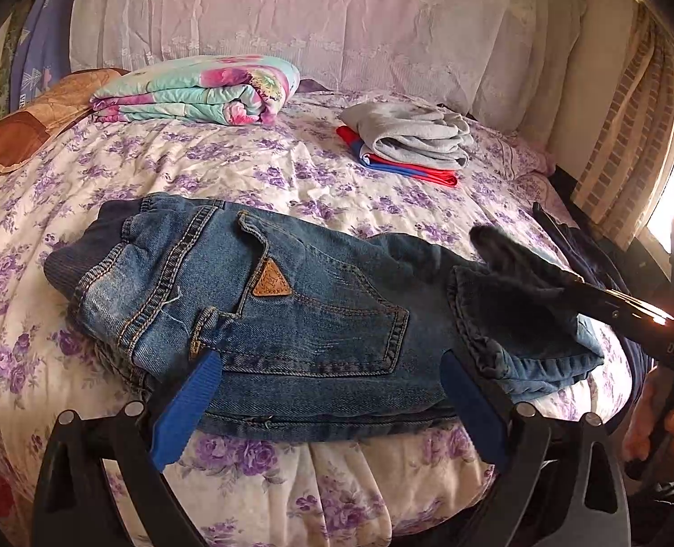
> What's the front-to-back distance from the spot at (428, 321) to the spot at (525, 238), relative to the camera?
Just about 26 centimetres.
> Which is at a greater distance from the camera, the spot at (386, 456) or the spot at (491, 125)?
The spot at (491, 125) is further away.
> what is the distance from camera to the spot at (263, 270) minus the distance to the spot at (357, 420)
Around 3 centimetres deeper.
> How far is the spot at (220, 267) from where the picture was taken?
Estimated at 14 centimetres.
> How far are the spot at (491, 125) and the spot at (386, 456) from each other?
My estimate is 106 centimetres.
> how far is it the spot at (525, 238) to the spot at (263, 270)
Just about 51 centimetres.
